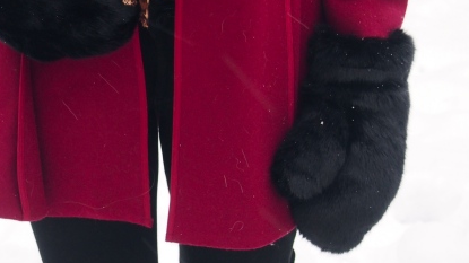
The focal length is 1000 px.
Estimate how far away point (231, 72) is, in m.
1.215
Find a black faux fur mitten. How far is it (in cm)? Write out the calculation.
Location: (347, 138)
Edges: (322, 248), (367, 38)
Apparent size = √((367 − 322)² + (248 − 38)²) = 215 px
Real size ≈ 26.0 cm
Depth = focal length × real size / apparent size = 1000 × 26.0 / 215 = 120.9 cm
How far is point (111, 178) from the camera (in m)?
1.265
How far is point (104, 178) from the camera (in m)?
1.265
